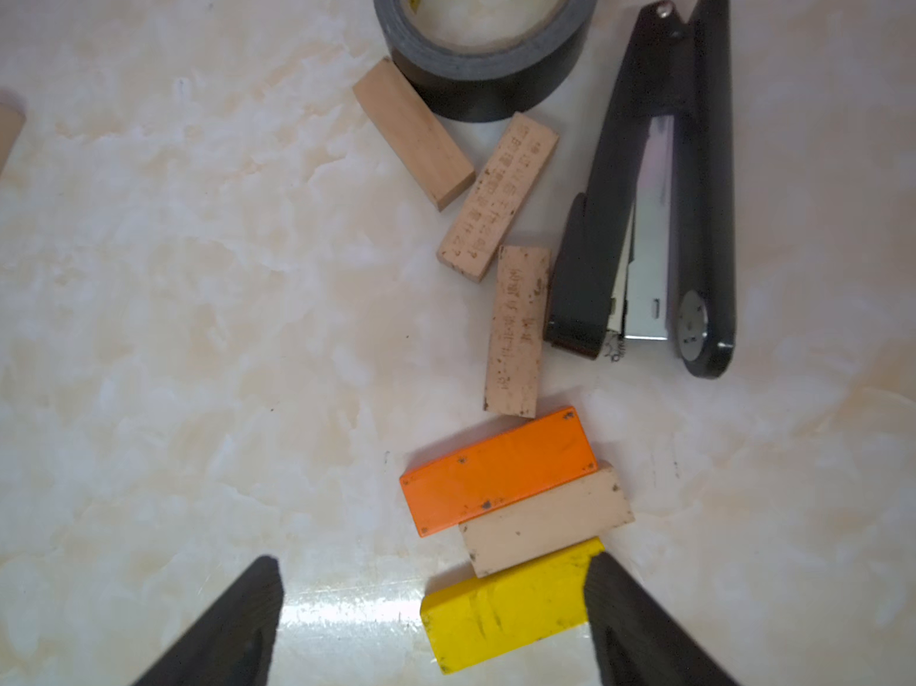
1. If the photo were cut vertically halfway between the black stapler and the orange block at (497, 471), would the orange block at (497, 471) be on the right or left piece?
left
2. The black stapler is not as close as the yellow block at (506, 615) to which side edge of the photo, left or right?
left
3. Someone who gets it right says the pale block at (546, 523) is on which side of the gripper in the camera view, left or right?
right
